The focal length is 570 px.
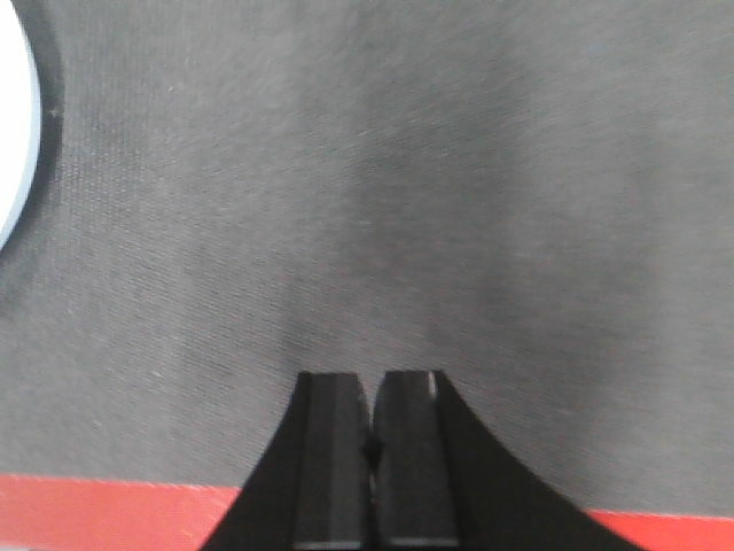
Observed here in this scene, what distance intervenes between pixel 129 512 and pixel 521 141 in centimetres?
19.7

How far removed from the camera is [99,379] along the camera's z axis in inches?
8.31

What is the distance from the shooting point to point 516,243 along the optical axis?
0.206 meters

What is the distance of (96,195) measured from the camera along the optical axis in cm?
21.5

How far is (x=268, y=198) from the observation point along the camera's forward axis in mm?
212

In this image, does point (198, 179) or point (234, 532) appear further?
point (198, 179)

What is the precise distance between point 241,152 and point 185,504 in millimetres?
131

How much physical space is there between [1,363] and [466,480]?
20.1cm

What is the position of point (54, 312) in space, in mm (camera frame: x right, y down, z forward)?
(-117, 21, 213)

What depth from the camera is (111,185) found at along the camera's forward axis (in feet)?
0.705

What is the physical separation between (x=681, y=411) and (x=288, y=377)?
13.9 centimetres

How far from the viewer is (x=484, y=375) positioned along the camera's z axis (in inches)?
8.05

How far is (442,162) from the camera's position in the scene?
8.24 inches

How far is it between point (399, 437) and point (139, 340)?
5.88 inches

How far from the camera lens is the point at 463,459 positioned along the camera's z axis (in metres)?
0.083

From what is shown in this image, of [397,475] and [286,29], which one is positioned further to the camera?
[286,29]

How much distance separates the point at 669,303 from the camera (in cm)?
20.2

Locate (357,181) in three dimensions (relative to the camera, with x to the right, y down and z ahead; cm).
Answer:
(-0.4, -2.8, 21.0)

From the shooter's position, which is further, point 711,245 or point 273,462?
point 711,245

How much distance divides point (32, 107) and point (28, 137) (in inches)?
0.43

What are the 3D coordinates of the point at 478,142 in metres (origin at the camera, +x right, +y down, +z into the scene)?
(0.041, -0.042, 0.209)
